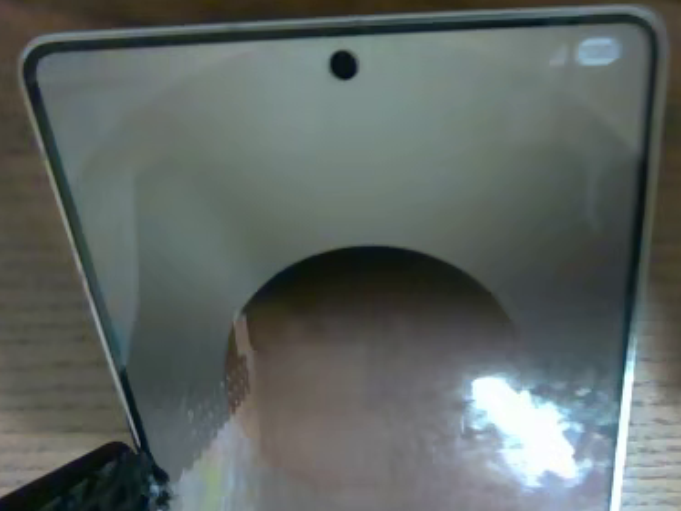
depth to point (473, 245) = 0.082 m
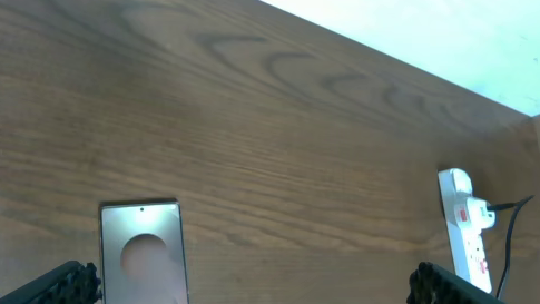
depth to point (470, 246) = 0.594 m
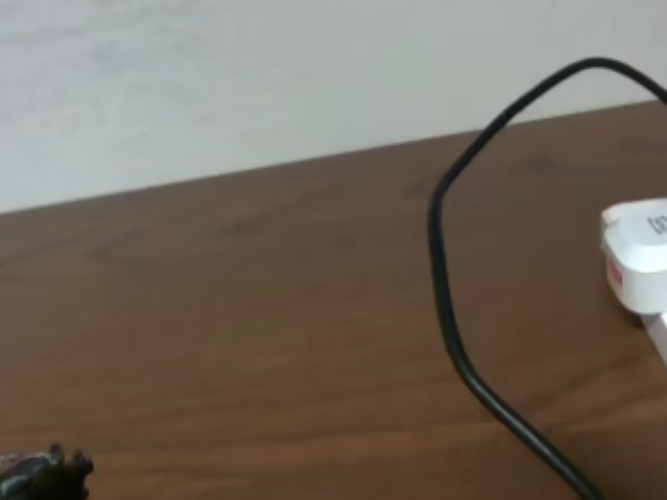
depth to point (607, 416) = 0.305 m
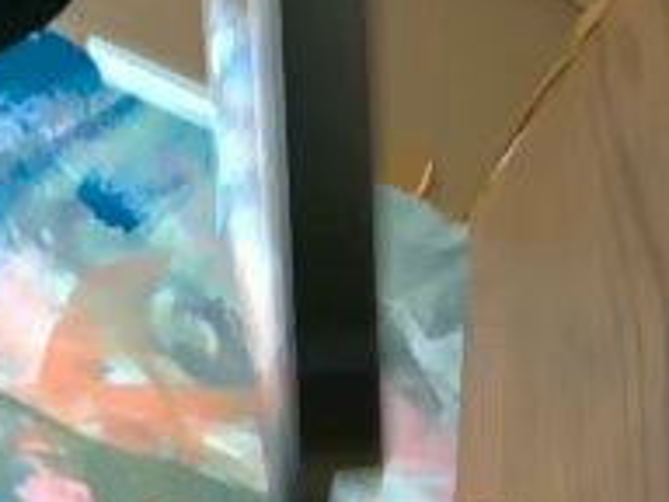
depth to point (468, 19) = 0.831 m
